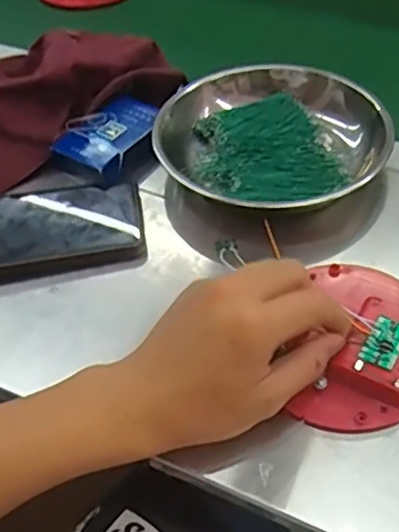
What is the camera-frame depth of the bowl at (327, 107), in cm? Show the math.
Edge pixels: (152, 137), (394, 137)
Real size across the view ≈ 19.9 cm
Size in the image = 394 - 152 = 242 px
Focal length ≈ 640 px
Depth = focal length · real size / size in the image = 640 · 19.9 / 242 = 52.6 cm
